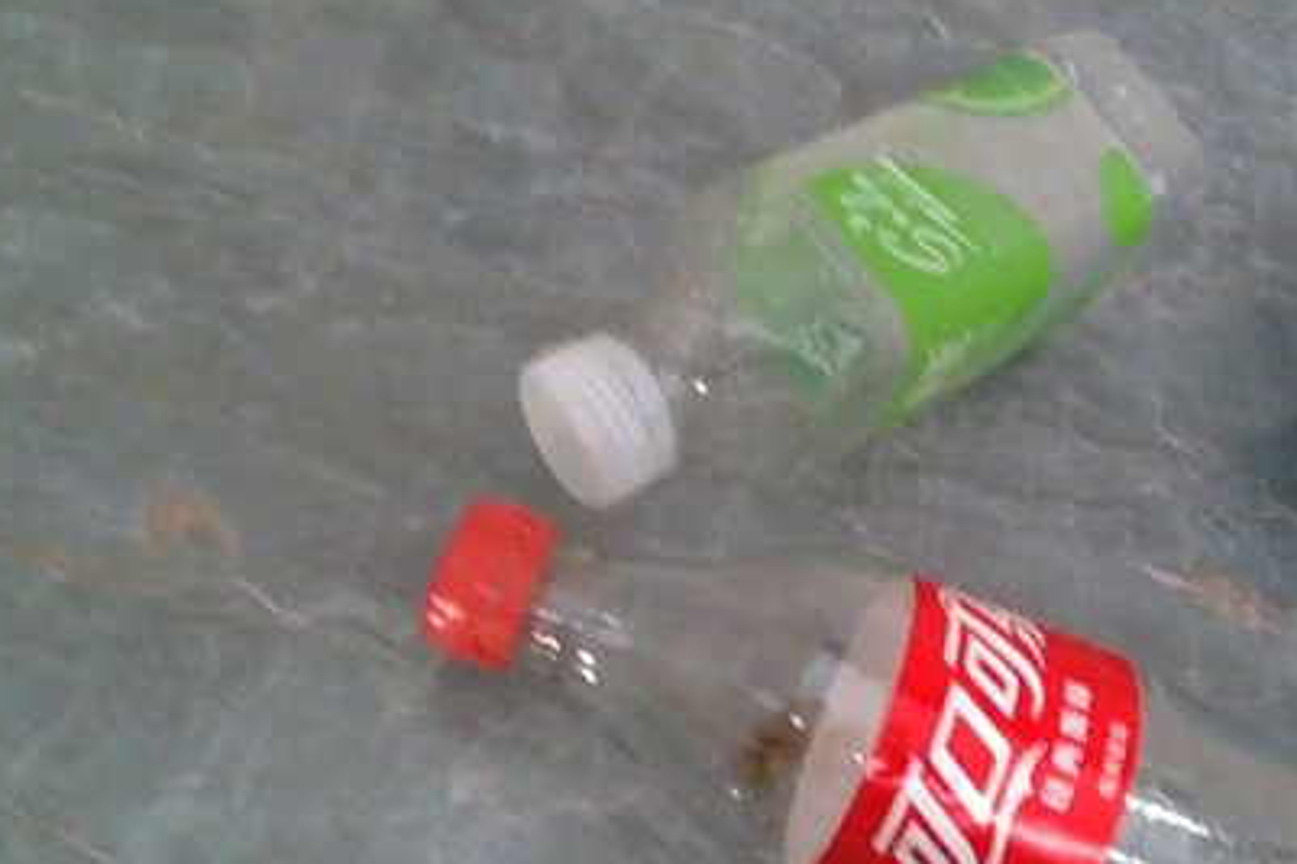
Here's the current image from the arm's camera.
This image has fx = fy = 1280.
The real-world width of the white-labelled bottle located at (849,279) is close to 60 millimeters.
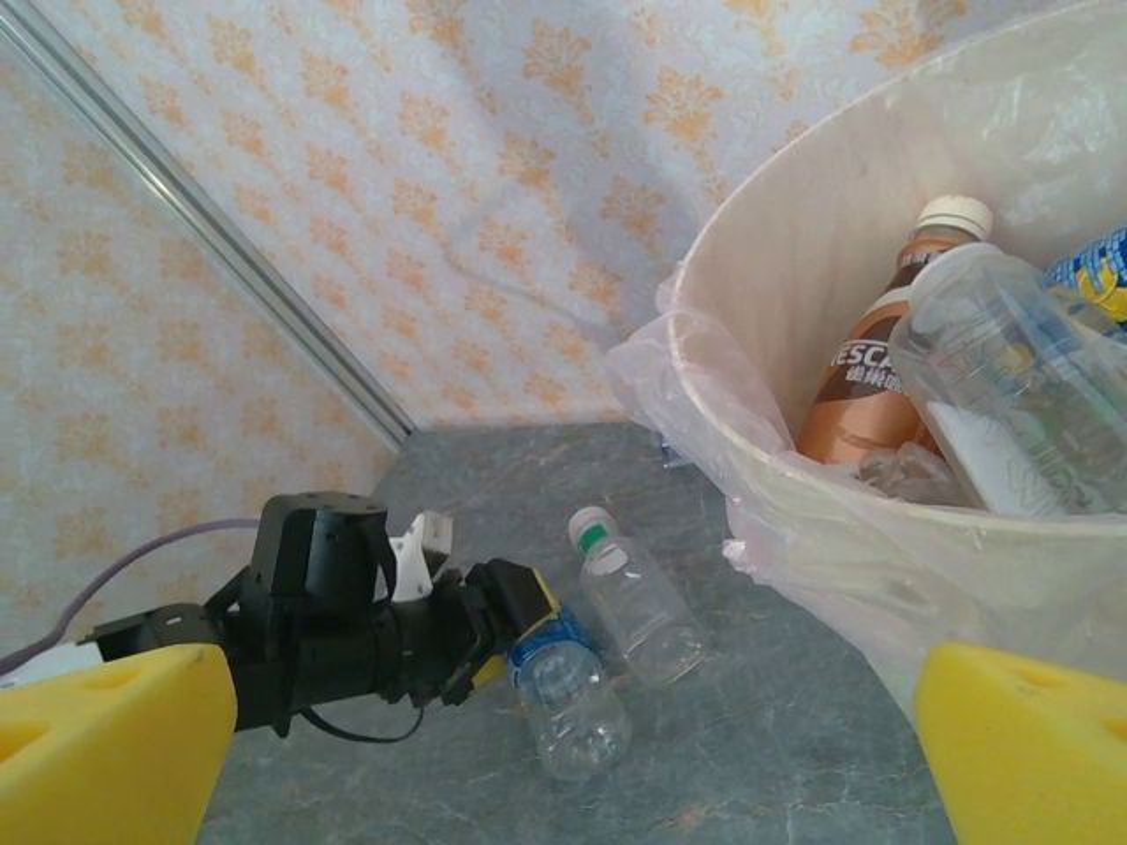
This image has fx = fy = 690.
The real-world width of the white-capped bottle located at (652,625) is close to 57 millimeters.
